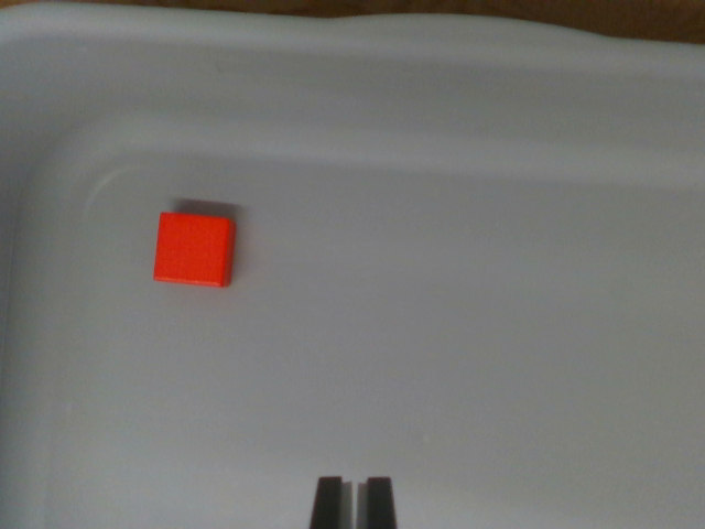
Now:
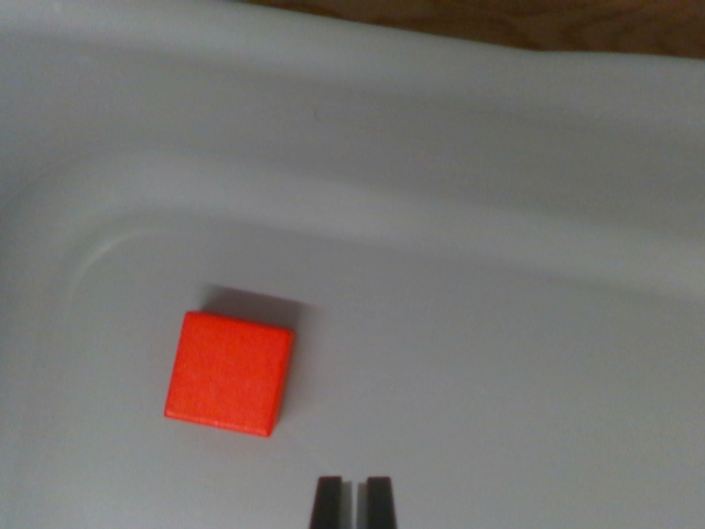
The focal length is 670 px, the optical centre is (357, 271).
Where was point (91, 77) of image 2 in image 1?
[85, 69]
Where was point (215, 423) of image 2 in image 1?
[186, 281]
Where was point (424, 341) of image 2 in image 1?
[320, 221]
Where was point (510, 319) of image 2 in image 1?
[375, 201]
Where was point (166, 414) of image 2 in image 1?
[155, 278]
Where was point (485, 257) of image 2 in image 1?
[354, 162]
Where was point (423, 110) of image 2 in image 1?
[304, 69]
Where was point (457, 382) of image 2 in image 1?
[344, 246]
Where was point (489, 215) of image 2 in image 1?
[353, 134]
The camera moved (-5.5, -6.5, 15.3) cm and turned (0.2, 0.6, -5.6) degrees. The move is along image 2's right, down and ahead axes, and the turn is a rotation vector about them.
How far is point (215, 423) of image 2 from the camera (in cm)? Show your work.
In image 1: (186, 281)
Lens distortion: small
With the camera's turn undone = (186, 281) rotated by (-0.2, -0.6, 5.6) degrees = (178, 266)
Shift in y = 266 - 423 = -157 px
Pixels from centre = 266 - 271 = -5 px
Depth = (focal length * move down - pixels from centre * move ahead) / shift = (670 * (-6.5) - (-5) * 15.3) / (-157) = (-4355 - (-76.5)) / (-157) = -4278.5 / (-157) = 27.3 cm
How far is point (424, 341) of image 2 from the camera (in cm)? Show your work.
In image 1: (320, 221)
Lens distortion: small
With the camera's turn undone = (320, 221) rotated by (-0.2, -0.6, 5.6) degrees = (318, 220)
Shift in y = 220 - 341 = -121 px
Pixels from centre = 220 - 271 = -51 px
Depth = (focal length * move down - pixels from centre * move ahead) / shift = (670 * (-6.5) - (-51) * 15.3) / (-121) = (-4355 - (-780.3)) / (-121) = -3574.7 / (-121) = 29.5 cm
